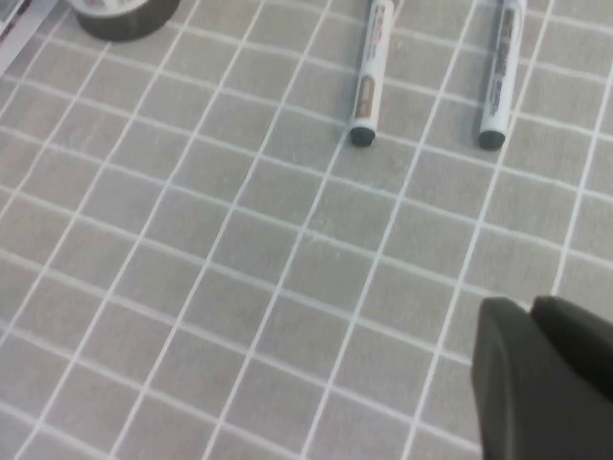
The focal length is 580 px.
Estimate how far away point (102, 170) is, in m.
0.388
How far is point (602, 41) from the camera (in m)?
0.376
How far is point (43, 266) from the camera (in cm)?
36.7
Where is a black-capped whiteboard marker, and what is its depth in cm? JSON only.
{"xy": [362, 133], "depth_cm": 36.4}
